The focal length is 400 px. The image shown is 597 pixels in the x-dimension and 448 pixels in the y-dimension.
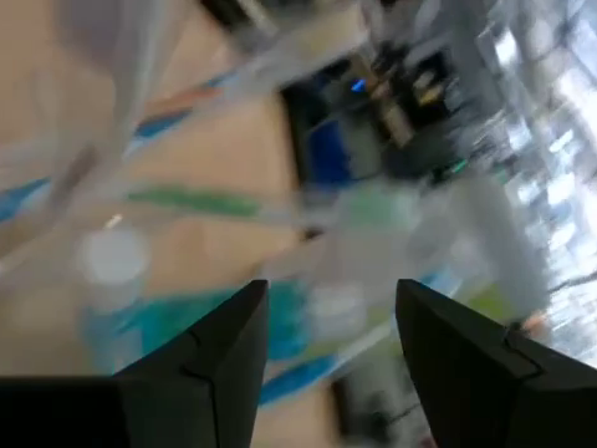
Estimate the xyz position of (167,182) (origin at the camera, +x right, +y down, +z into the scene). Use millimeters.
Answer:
(-95, -30, 292)

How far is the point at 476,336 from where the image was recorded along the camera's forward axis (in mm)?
72

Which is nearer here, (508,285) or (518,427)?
(518,427)

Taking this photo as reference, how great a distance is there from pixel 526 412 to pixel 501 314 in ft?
0.767

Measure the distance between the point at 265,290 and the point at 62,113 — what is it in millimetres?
201

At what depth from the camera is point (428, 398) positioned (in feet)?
0.285

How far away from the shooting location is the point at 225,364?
6.4 centimetres

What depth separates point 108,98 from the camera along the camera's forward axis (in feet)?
0.881

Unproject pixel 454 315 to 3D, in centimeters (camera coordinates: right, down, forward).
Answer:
(3.2, 1.9, 8.2)

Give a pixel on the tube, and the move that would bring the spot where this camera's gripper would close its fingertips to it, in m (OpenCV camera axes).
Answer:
(117, 269), offset (-0.111, 0.006, 0.115)

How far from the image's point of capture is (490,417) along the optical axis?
2.55 inches

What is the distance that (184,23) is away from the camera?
403 mm

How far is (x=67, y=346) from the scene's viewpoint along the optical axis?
185 millimetres

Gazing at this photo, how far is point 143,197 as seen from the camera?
0.173m

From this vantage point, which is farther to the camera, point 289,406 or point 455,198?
point 289,406

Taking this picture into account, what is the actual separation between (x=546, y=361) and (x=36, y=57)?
276mm

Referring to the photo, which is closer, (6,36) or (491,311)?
(6,36)

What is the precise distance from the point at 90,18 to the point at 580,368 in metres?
0.333
